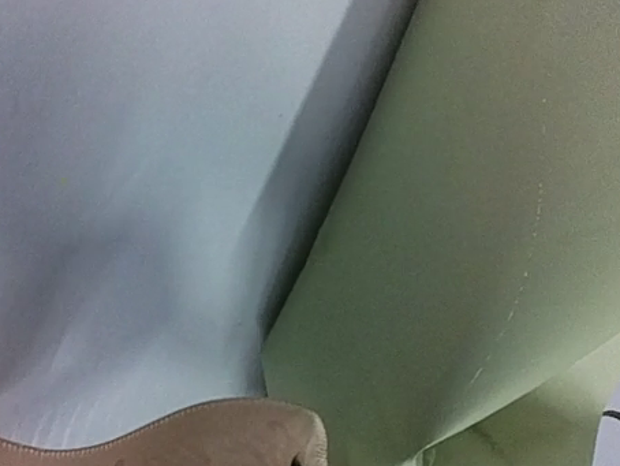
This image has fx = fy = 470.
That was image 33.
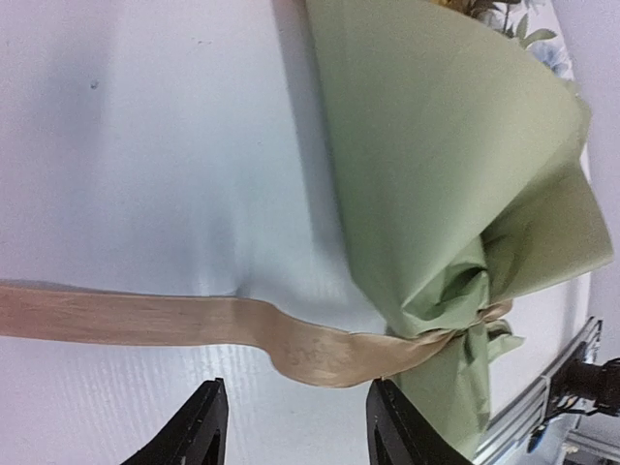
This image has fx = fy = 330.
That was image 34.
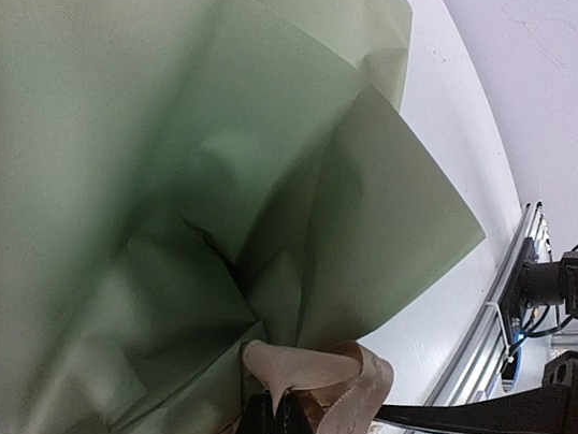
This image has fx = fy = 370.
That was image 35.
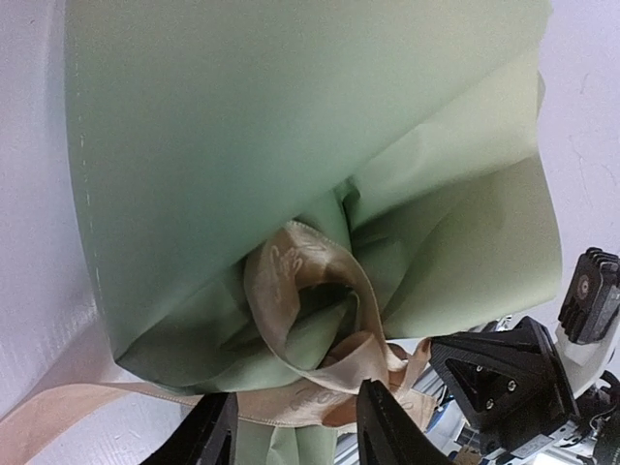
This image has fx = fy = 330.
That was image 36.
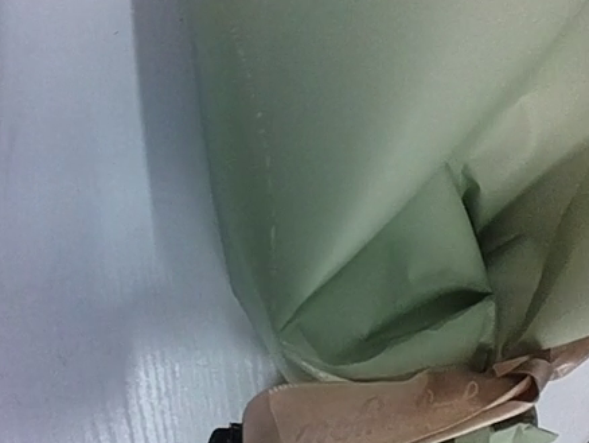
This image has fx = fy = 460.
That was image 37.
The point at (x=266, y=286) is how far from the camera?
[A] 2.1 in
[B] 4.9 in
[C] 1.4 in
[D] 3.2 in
B
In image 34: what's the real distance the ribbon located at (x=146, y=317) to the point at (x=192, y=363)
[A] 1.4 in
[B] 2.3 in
A
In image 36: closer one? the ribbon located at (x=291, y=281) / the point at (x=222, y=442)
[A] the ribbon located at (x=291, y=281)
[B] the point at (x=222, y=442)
B
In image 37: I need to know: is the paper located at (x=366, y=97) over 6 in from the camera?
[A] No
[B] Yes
A
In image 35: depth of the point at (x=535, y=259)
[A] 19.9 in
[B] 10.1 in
A
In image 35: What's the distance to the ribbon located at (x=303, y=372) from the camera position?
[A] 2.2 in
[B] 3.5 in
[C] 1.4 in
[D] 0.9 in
B
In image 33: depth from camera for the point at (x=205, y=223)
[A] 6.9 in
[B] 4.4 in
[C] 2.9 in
B
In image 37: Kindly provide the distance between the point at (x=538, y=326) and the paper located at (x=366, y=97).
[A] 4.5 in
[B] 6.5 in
A
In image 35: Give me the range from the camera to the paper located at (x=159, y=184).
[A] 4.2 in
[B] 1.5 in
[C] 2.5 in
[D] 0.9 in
A
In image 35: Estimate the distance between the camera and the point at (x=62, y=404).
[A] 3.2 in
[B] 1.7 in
A
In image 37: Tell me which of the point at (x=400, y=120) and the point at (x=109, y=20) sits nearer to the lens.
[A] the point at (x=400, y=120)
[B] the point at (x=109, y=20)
A
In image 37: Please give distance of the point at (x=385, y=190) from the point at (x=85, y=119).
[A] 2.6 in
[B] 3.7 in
B
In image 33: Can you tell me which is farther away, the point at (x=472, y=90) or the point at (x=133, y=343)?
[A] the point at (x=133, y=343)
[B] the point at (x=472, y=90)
B
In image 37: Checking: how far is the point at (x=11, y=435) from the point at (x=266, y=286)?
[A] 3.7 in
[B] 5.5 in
A
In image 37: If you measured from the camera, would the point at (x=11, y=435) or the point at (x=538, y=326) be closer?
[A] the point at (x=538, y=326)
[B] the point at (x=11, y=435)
B
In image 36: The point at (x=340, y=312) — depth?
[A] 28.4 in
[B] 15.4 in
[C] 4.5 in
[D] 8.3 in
C
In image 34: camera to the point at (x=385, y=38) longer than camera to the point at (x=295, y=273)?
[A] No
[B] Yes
A
